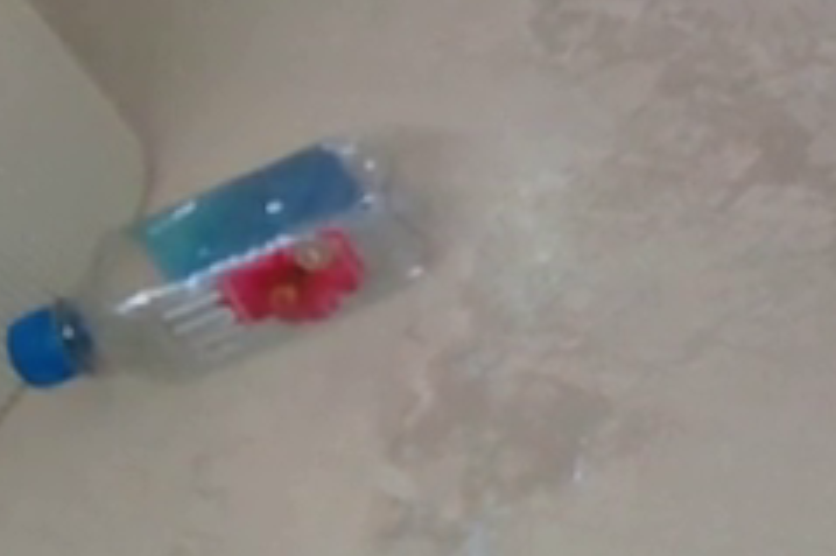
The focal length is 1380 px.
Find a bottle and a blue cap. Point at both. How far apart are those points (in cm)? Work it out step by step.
Bottle: at (299, 239), depth ≈ 50.7 cm
Blue cap: at (43, 340), depth ≈ 52.4 cm
Offset in the image plane ≈ 10.9 cm
Depth offset = 52.4 - 50.7 = 1.7 cm
Straight-line distance = sqrt(offset in the image plane^2 + depth offset^2) = sqrt(10.9^2 + 1.7^2) = 11.0 cm
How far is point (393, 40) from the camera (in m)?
0.62
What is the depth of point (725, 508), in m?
0.44
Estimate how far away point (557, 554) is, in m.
0.45
